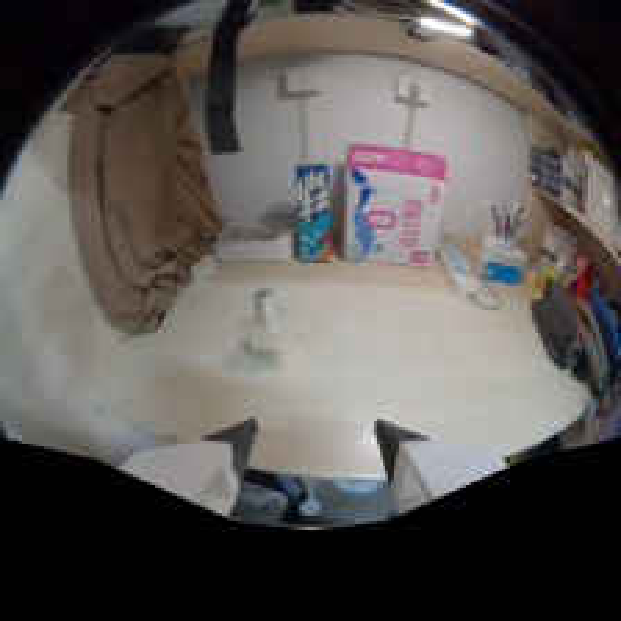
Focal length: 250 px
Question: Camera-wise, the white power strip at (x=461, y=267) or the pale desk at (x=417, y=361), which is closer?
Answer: pale desk

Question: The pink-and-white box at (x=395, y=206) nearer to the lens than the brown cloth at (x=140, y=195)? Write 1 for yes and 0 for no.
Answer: 0

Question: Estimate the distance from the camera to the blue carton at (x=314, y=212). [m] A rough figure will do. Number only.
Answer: 0.49

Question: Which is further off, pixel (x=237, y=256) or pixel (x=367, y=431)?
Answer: pixel (x=237, y=256)

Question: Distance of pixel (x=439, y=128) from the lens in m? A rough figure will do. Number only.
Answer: 0.44

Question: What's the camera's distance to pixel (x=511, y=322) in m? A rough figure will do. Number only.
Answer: 0.38

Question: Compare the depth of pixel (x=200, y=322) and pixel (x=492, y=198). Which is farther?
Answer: pixel (x=492, y=198)

